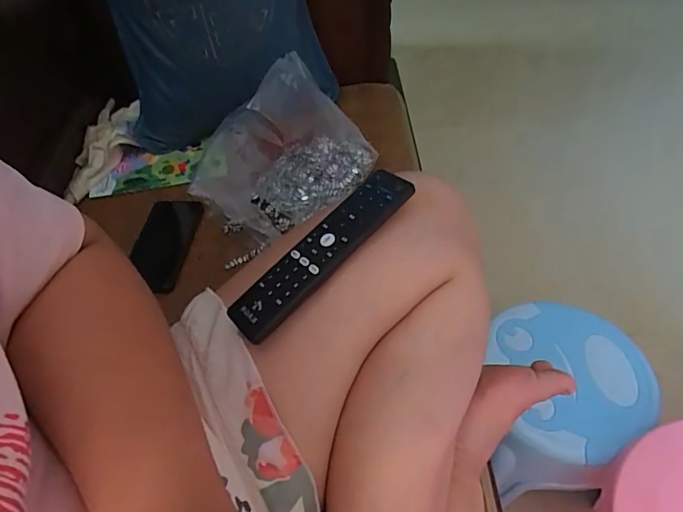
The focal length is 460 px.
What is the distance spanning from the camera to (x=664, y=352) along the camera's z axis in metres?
1.241

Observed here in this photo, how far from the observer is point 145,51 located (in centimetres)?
70.7

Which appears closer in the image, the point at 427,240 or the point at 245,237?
the point at 427,240

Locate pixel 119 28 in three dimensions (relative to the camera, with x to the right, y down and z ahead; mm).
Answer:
(-341, -350, 697)

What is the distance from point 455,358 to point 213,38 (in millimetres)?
610

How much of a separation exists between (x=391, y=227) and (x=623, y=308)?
120.5cm

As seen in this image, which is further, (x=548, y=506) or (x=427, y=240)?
(x=548, y=506)

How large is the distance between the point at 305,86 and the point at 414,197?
1.153 feet

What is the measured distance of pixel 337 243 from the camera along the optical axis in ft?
1.134

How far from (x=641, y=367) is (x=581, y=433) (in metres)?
0.162

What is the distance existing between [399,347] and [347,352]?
3.9 centimetres

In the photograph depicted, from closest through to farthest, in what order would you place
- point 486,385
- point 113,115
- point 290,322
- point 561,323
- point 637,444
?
point 290,322
point 486,385
point 637,444
point 561,323
point 113,115

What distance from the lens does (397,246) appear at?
346 mm

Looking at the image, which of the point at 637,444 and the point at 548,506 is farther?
the point at 548,506

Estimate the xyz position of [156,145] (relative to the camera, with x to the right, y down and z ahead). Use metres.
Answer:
(-0.339, -0.201, 0.831)

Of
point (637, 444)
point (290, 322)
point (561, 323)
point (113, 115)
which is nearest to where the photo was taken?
point (290, 322)

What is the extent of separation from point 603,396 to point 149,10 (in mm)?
860

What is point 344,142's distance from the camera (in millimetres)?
732

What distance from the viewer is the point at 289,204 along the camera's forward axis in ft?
2.272

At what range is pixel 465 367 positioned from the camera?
13.31 inches

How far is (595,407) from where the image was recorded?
682 millimetres

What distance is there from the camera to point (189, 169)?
779 millimetres

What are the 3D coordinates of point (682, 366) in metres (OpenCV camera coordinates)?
(0.865, 0.281, 1.219)
